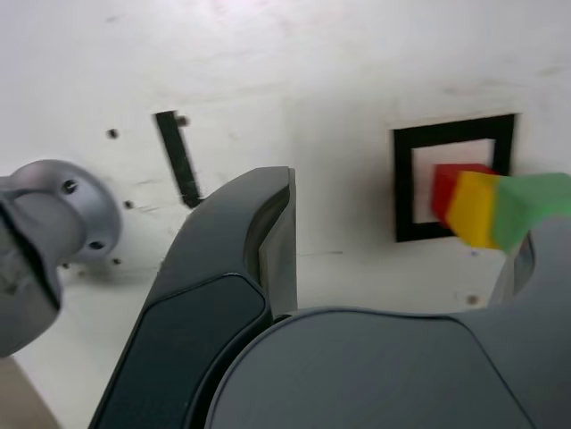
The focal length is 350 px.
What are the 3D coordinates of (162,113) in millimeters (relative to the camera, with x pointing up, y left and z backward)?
(86, 101, -292)

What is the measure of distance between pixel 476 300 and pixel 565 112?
0.190 meters

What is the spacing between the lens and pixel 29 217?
276mm

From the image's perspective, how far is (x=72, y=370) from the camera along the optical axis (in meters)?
0.457

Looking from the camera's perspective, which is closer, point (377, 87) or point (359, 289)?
point (377, 87)

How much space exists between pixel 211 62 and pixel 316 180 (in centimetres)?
12.9

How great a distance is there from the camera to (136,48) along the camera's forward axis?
0.270m

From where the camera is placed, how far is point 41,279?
0.268m

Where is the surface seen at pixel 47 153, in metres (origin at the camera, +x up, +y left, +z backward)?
(0.057, 0.215, -0.316)

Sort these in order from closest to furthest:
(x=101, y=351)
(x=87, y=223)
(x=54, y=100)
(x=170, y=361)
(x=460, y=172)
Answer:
(x=170, y=361) < (x=460, y=172) < (x=54, y=100) < (x=87, y=223) < (x=101, y=351)

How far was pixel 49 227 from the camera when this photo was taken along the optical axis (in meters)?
0.289

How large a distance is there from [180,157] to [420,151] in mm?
207

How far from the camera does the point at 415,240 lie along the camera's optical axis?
12.95 inches

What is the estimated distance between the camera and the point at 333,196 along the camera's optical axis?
315mm

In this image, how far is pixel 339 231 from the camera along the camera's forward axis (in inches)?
13.06

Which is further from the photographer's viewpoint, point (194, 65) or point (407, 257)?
point (407, 257)

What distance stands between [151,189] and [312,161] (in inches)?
6.01

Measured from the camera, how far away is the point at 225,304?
0.234ft

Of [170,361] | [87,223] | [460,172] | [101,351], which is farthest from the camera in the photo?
[101,351]

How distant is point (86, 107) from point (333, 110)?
0.208 metres

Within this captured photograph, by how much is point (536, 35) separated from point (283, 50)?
0.593 ft

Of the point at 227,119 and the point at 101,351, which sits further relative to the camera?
the point at 101,351

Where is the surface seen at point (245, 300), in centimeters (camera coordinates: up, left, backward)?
(-1.8, 0.8, -7.1)
